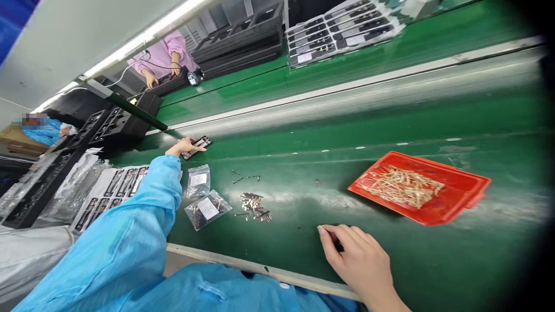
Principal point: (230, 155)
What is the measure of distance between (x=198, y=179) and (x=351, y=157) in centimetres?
47.9

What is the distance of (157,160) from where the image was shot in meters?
0.410

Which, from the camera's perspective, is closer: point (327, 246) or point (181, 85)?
point (327, 246)

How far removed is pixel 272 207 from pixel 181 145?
0.435 meters

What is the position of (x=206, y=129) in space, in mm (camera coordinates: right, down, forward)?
(-117, -172, 667)

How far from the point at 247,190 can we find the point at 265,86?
645 millimetres

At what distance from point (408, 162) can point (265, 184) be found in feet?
1.061

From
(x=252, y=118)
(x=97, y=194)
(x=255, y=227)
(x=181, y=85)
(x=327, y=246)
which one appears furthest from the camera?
(x=181, y=85)

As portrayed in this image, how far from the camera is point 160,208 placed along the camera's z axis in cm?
29.6

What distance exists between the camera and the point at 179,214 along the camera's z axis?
1.597ft

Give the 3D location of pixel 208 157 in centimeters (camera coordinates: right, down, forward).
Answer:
(-9.3, 1.2, 56.8)

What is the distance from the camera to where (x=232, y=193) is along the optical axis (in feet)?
1.430

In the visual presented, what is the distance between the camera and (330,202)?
1.073 feet

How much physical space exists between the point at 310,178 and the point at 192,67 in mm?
1312

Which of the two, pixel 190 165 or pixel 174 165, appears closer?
pixel 174 165

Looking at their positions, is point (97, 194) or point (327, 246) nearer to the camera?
point (327, 246)

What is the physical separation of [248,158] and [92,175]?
0.914m

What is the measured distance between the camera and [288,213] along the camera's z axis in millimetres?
351

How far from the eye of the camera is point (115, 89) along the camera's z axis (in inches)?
101.29

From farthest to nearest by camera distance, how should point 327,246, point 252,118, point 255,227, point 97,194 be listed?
point 97,194 > point 252,118 > point 255,227 > point 327,246

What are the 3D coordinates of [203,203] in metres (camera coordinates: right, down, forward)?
(-0.088, 0.209, 0.443)

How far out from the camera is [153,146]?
1.040 meters

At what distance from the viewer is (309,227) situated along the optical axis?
1.057 ft
